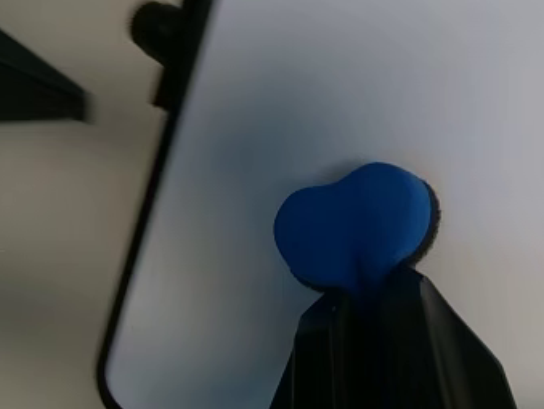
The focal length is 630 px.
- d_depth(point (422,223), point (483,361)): 3.5 centimetres.
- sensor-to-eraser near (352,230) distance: 13.1 centimetres.
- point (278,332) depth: 17.0 centimetres.
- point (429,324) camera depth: 9.5 centimetres.
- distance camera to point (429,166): 15.3 centimetres.
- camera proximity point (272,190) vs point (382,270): Point (382,270).
